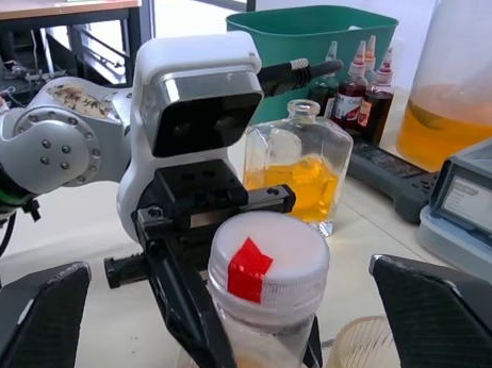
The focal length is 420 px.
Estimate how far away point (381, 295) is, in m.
0.10
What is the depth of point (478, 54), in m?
0.47
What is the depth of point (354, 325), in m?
0.23
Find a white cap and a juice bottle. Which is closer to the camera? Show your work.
White cap: at (288, 268), depth ≈ 11.4 cm
Juice bottle: at (299, 151), depth ≈ 39.8 cm
Compare the depths: 11.4 < 39.8
Answer: white cap
